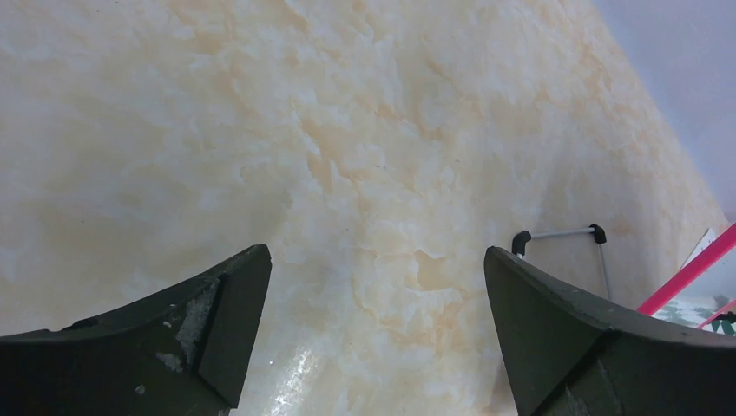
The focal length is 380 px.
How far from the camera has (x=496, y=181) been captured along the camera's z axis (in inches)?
13.28

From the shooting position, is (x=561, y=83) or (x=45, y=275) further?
(x=561, y=83)

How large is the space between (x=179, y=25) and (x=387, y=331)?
225 millimetres

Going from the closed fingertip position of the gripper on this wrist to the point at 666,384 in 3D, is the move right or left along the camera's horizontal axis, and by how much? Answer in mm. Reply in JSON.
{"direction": "right", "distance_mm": 44}

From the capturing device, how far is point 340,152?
0.25m

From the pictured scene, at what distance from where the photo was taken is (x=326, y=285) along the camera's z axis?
23.4cm

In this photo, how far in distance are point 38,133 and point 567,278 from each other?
419mm

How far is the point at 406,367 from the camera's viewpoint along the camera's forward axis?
0.848 ft

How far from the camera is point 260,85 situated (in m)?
0.23

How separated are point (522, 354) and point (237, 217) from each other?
0.536 ft

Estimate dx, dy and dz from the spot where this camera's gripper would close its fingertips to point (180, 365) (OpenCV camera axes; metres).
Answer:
(-0.042, 0.015, -0.068)

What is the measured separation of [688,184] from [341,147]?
63.5 cm

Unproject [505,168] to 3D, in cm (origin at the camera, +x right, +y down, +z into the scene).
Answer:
(12.2, -3.7, 34.7)

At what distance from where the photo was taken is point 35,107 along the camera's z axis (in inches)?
6.63

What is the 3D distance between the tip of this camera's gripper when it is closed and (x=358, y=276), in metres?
0.10

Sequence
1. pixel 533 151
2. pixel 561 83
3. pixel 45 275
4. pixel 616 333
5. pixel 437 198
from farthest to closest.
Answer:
pixel 561 83, pixel 533 151, pixel 437 198, pixel 45 275, pixel 616 333

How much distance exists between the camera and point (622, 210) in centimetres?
46.3

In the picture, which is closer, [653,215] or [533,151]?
[533,151]

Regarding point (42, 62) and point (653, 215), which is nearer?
point (42, 62)

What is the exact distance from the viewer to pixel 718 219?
0.66 metres

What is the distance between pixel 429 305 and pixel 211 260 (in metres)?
0.15

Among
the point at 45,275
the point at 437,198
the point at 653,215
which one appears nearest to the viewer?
the point at 45,275

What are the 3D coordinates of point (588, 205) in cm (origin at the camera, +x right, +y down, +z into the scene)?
(24.1, -0.3, 41.9)

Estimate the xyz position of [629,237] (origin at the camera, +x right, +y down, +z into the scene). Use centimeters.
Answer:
(32.0, 3.6, 46.5)

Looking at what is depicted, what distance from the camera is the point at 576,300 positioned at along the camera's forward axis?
0.322 ft

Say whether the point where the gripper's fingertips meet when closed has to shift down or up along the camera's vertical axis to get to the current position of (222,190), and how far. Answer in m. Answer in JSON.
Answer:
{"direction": "up", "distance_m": 0.029}

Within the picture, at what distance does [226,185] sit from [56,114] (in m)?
0.08
